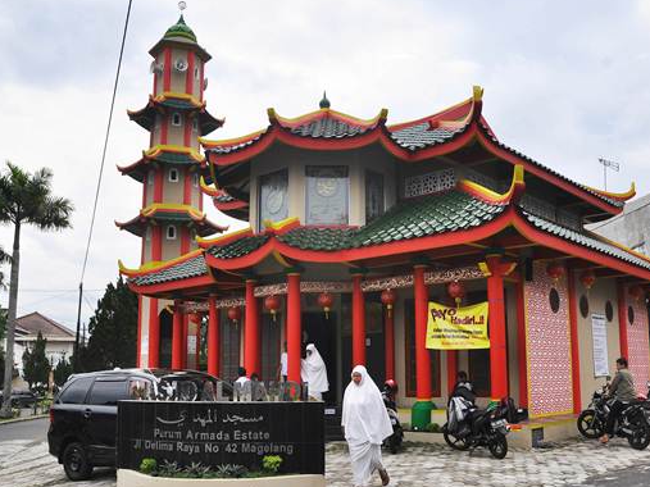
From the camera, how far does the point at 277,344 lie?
17070 mm

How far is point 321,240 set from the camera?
14160 mm

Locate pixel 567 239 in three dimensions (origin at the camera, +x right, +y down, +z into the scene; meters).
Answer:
(4.57, -0.08, 12.89)

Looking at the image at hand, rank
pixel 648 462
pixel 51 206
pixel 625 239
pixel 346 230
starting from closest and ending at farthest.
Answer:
pixel 648 462, pixel 346 230, pixel 625 239, pixel 51 206

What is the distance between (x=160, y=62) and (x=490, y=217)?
2347cm

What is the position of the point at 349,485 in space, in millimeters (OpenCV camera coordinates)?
(337, 3340, 9469)

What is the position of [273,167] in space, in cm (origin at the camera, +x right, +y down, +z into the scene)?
(-121, -180, 1628)

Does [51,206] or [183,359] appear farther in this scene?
[51,206]

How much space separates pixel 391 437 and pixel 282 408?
3655 millimetres

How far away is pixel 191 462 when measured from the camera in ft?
29.5

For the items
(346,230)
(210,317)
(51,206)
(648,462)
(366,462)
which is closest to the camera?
(366,462)

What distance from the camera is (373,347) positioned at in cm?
1606

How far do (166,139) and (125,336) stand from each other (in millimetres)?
11812

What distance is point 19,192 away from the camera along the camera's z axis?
30575mm

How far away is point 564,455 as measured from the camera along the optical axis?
11.3m

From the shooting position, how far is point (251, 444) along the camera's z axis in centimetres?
893

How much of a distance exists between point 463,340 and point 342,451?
9.83 feet

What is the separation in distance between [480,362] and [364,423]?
5.90 meters

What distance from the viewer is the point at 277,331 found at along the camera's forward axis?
56.2 ft

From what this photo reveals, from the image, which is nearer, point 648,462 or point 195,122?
point 648,462

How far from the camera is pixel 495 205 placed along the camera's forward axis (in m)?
12.5

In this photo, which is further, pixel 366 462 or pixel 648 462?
pixel 648 462

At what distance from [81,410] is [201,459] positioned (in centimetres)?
341
